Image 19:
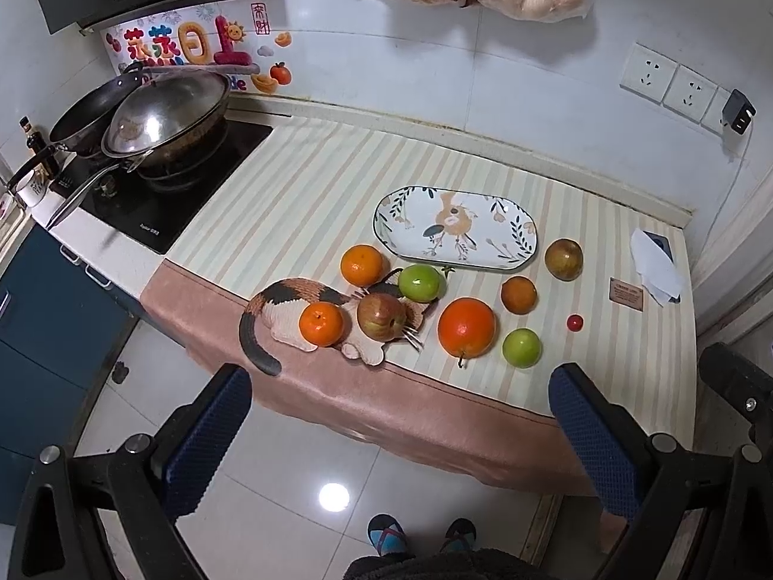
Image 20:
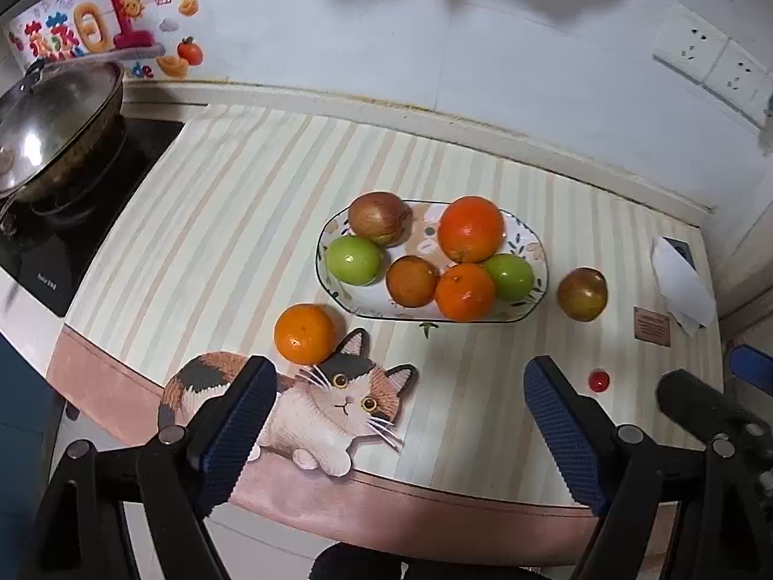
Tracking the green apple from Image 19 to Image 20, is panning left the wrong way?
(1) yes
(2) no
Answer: 2
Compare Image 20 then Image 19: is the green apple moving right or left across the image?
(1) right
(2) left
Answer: 1
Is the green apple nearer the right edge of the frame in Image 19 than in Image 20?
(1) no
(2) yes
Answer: 2
